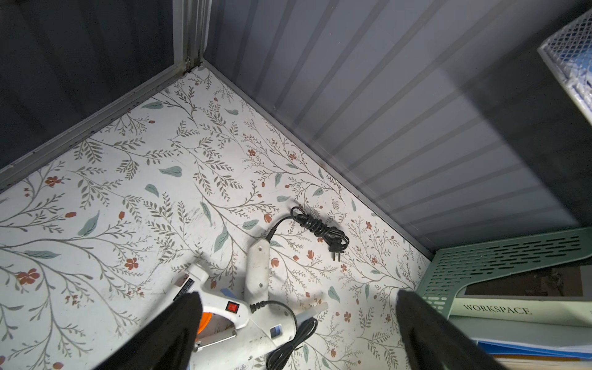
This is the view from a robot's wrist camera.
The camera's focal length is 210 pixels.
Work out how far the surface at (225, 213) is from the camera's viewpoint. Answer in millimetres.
approx. 354 millimetres

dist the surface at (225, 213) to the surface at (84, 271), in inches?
approx. 7.1 inches

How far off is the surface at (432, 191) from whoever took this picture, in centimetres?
approx. 46.8 centimetres

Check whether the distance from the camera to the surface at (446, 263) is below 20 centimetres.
nope

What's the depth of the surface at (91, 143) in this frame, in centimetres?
approx. 29.9 centimetres

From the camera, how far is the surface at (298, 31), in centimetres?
approx. 35.9 centimetres

